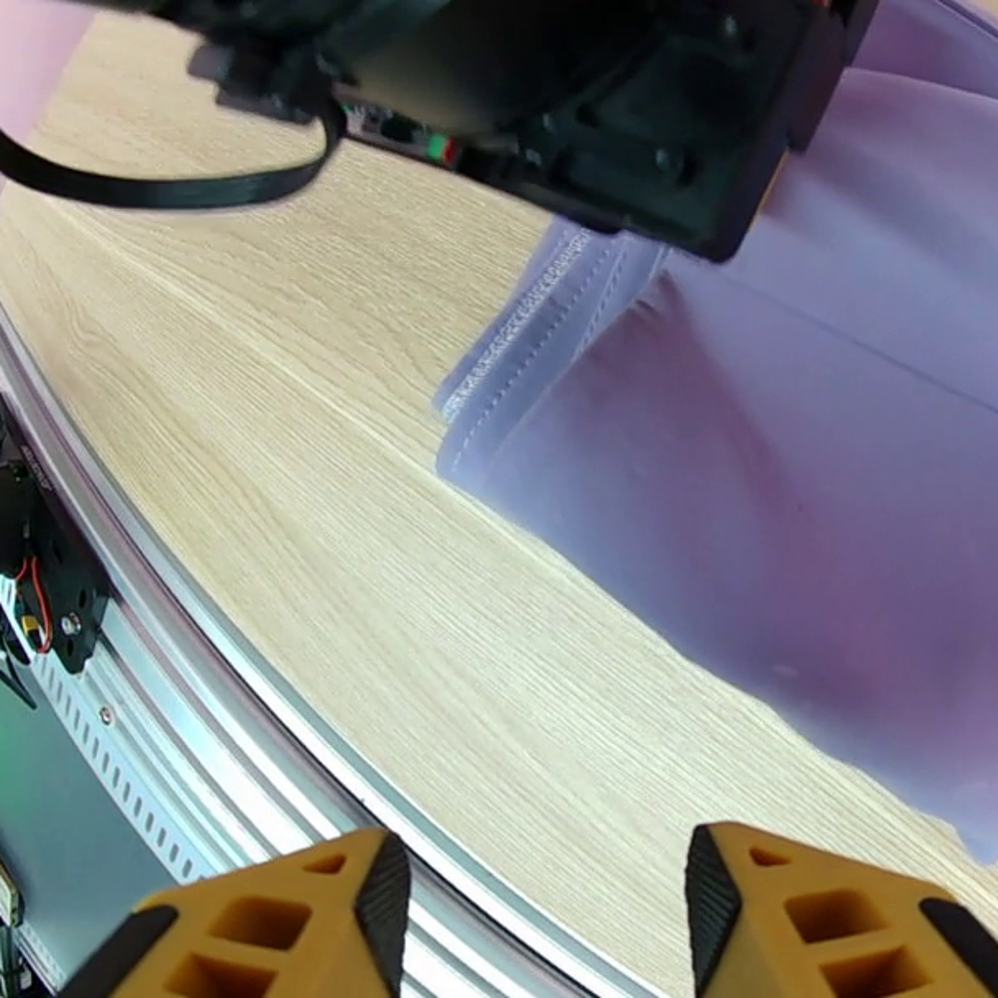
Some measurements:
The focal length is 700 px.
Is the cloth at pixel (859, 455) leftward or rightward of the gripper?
Confirmed: right.
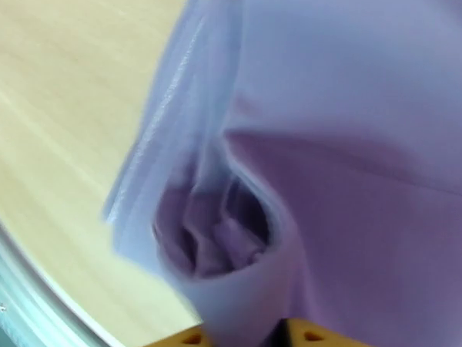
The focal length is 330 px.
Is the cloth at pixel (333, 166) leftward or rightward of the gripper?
Confirmed: right.
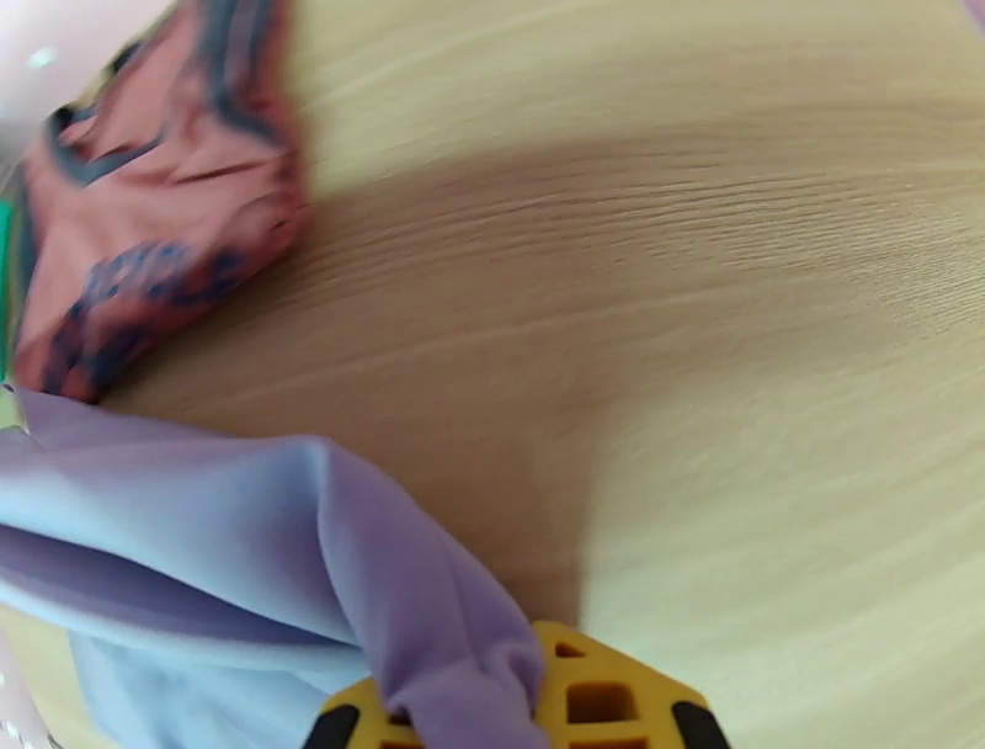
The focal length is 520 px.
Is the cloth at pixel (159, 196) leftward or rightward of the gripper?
Confirmed: left.
